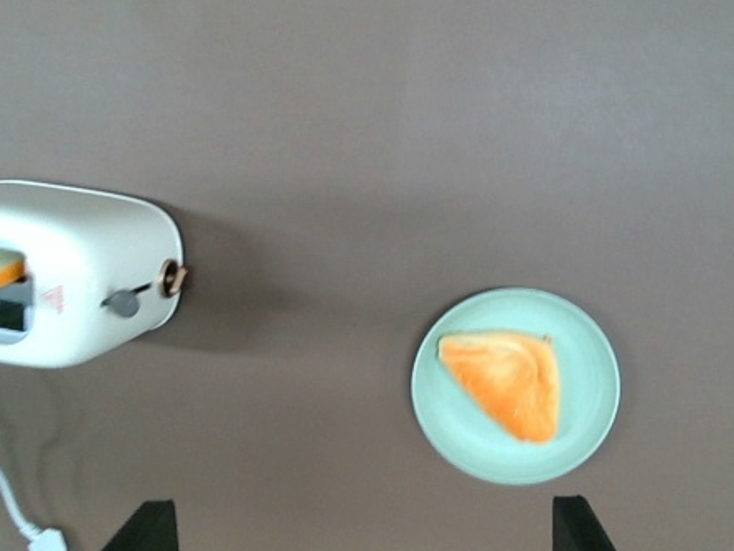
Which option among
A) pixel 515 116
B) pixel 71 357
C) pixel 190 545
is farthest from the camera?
pixel 190 545

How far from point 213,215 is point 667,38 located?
1.505 ft

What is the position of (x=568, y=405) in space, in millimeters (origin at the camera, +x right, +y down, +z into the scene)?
(197, 127, 610)

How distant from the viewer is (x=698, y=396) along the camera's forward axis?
1.966 feet

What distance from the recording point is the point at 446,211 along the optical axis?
1.997 feet

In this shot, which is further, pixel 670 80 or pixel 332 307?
pixel 332 307

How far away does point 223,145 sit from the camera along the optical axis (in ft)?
2.083

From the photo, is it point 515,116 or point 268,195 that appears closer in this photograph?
point 515,116

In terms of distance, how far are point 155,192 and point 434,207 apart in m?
0.282

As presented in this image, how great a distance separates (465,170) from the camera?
59.8 cm

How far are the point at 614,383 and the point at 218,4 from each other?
1.717 ft

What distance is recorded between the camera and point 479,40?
1.882 ft

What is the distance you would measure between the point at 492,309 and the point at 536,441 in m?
0.136

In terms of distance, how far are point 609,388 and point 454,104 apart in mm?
309

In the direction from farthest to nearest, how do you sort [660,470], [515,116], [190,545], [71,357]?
[190,545] → [660,470] → [515,116] → [71,357]

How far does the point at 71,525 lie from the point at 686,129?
781mm

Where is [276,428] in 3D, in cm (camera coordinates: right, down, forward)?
(-9.5, 16.2, 68.4)

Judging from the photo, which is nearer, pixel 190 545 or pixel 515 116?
pixel 515 116

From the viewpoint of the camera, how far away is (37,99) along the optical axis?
2.165ft

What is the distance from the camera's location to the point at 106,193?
25.51 inches

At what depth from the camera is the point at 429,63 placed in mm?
585

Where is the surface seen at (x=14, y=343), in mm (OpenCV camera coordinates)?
(-285, 56, 533)

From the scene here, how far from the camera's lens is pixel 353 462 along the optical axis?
0.676m
